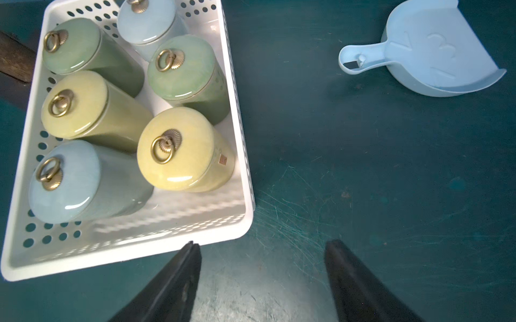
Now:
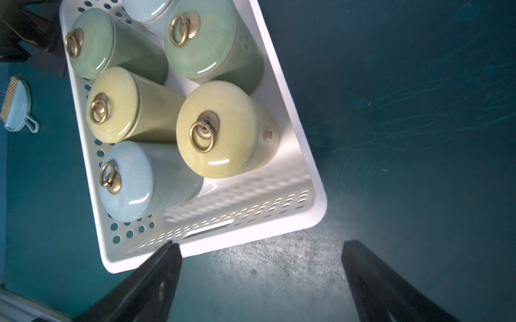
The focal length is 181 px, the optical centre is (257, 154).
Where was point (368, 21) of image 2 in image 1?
[387, 166]
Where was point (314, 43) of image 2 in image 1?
[340, 171]
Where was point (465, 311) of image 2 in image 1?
out of view
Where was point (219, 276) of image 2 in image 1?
out of view
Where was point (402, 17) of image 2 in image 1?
[414, 172]
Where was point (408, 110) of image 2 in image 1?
[422, 256]
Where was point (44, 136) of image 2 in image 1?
out of view
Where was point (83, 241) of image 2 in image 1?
out of view
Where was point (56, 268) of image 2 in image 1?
out of view
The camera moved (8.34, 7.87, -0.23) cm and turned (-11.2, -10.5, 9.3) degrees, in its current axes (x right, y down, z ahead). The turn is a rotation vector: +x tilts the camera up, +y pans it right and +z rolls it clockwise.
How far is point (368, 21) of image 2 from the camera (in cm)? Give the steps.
In image 1: (387, 166)
Lens distortion: small, but non-square pixels can throw off triangulation
Depth: about 19.9 cm
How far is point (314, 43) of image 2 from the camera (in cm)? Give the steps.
In image 1: (340, 171)
Lens distortion: small, but non-square pixels can throw off triangulation
Depth: about 21.6 cm
